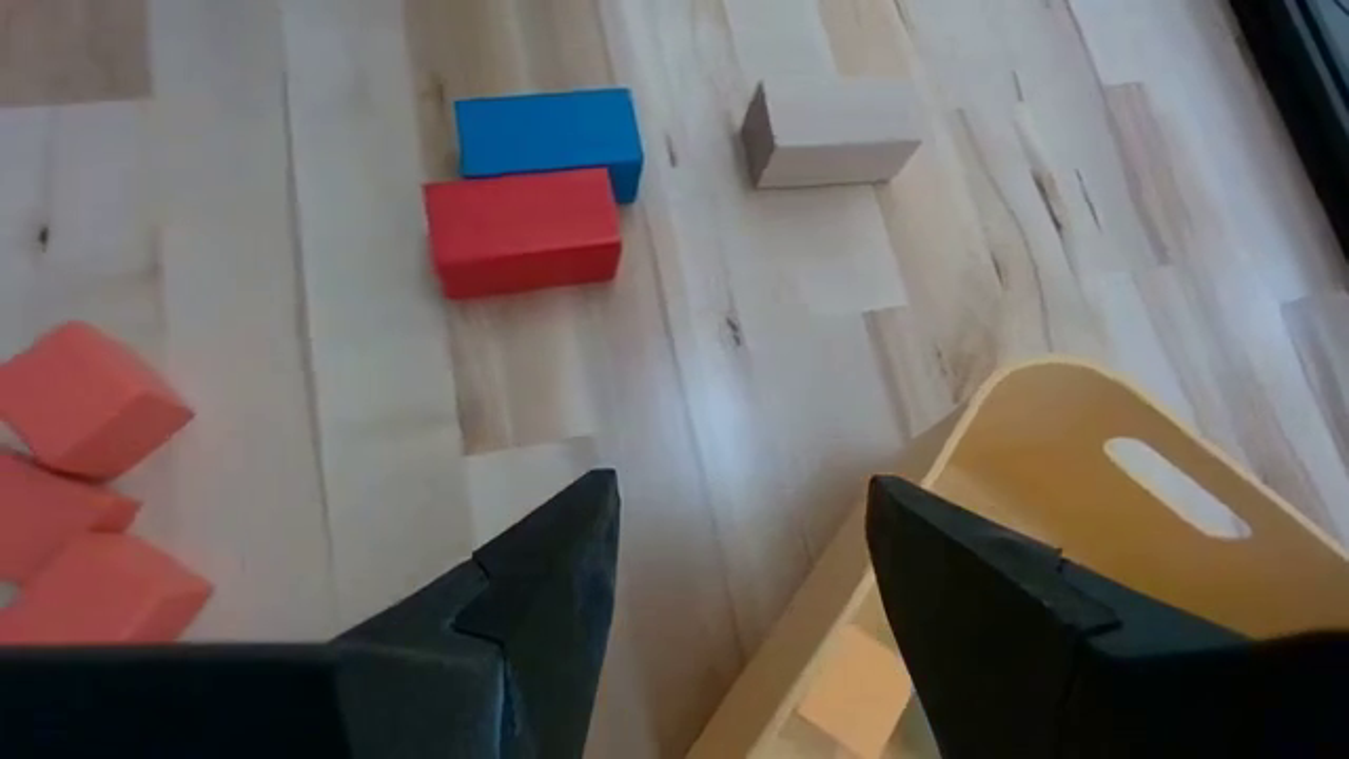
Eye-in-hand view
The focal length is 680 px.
Input: If the image is turned a quarter turn clockwise, does the small plain wooden block at [831, 133] end up higher or lower than the salmon-red block at [528, 224]?
Output: Lower.
Input: If this image were shown on a transparent display and viewed from its back, is the small plain wooden block at [831, 133] to the left or right of the salmon-red block at [528, 224]?
Output: Left.
